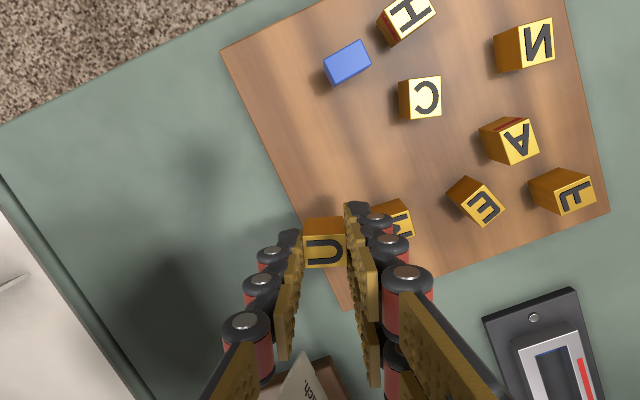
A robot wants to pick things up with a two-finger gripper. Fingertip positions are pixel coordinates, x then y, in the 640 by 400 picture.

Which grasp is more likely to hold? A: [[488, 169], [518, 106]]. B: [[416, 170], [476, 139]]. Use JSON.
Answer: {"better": "A", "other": "finger_hits_object"}

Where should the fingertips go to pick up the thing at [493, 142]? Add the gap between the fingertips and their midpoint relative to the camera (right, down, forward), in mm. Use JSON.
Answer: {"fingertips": [[469, 153], [533, 123]], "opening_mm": 41, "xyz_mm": [114, -39, 216]}

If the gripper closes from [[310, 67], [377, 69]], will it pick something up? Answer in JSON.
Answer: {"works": true}

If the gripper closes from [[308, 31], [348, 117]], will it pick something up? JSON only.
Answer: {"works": true}

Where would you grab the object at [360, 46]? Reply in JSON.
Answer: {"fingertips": [[329, 36], [358, 95]]}

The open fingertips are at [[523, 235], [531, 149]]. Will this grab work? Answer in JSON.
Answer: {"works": false, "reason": "misses"}

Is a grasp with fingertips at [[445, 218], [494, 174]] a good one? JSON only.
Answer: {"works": true}

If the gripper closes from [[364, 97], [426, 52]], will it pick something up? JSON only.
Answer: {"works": false, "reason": "slips"}

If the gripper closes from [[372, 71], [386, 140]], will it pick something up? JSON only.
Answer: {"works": false, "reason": "slips"}

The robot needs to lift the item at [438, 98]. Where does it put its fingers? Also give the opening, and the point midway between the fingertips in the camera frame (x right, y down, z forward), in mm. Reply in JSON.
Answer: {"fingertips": [[381, 102], [449, 93]], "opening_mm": 41, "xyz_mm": [58, -62, 210]}

